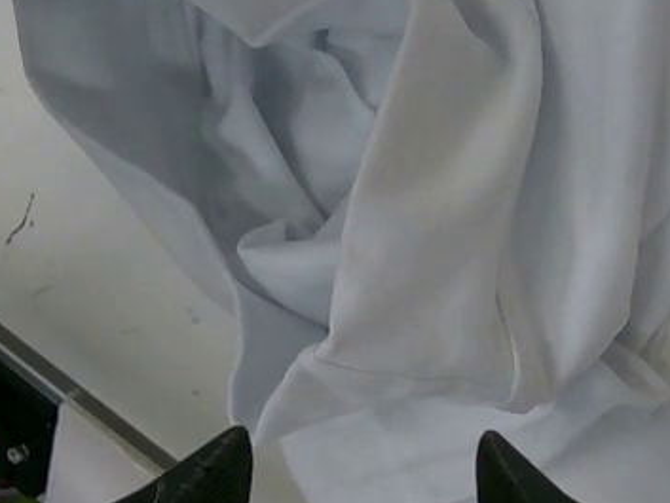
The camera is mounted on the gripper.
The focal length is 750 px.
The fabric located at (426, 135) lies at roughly one hundred ninety-eight millimetres from the camera.
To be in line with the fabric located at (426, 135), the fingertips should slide sixteen millimetres to the right.
